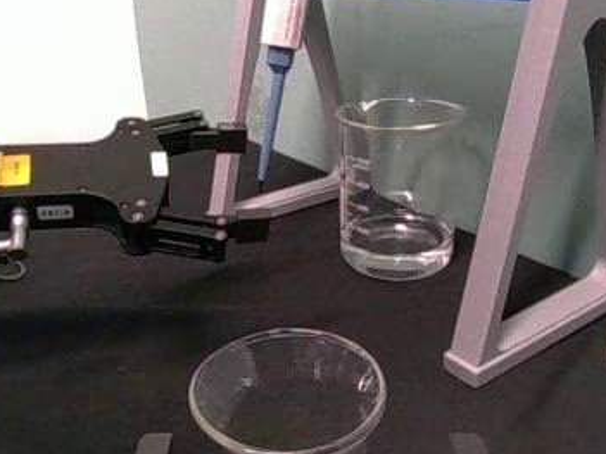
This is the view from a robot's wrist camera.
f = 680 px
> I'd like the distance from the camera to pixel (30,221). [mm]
Approximately 342 mm
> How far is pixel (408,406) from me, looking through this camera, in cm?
Approximately 37.2 cm
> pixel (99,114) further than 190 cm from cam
No
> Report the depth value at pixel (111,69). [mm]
Approximately 1073 mm
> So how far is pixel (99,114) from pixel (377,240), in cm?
Approximately 72.7 cm
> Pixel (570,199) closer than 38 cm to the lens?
No
